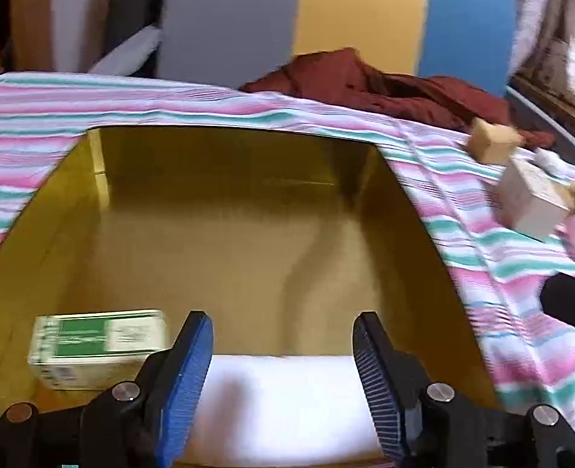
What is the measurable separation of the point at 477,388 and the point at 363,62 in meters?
0.677

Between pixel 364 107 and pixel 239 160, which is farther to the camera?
pixel 364 107

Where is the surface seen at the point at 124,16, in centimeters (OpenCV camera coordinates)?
(-49.1, -65.4, 90.6)

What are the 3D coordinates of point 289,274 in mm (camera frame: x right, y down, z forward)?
(2, 29, 268)

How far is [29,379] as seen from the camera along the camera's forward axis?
0.547ft

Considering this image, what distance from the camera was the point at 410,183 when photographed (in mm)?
380

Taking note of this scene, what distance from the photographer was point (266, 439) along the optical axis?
5.82 inches

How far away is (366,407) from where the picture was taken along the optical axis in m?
0.164

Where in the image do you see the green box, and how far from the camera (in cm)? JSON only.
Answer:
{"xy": [100, 346], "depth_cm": 16.0}

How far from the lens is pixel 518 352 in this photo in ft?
0.736

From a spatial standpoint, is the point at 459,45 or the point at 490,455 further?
the point at 459,45

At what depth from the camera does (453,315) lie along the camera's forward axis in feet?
0.650

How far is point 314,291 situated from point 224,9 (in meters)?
0.913

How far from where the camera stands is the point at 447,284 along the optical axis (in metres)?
0.209

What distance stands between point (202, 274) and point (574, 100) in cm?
153.7

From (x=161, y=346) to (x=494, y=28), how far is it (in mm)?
1301

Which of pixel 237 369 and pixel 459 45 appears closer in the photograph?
pixel 237 369

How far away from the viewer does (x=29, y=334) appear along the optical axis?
18.9 centimetres
